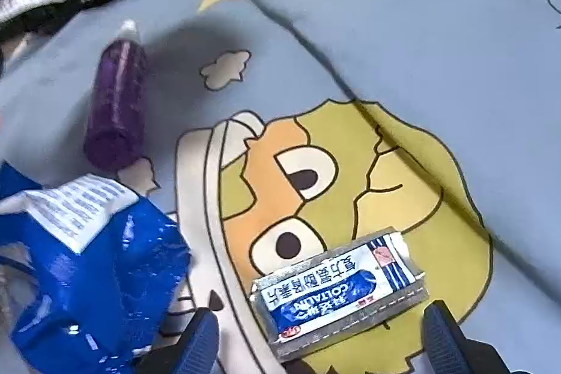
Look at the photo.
Q: Is the blue wrapper's pixel column index in the image lower than the medicine packet at (340, 293)'s?
[a] no
[b] yes
A: b
Q: Which side of the image centre is crowded by the blue wrapper, right or left?
[a] right
[b] left
A: b
